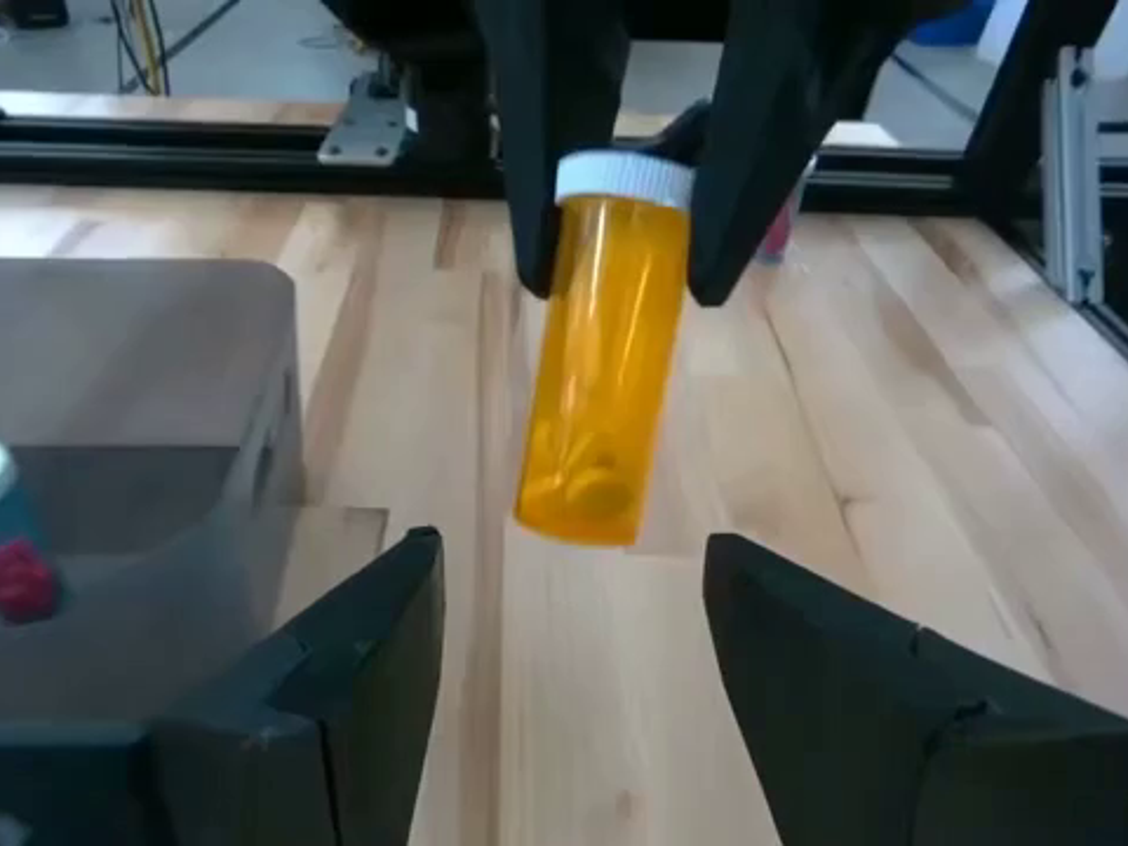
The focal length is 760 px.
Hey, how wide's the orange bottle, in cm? 2.1 centimetres
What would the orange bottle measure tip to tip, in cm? 6.1 centimetres
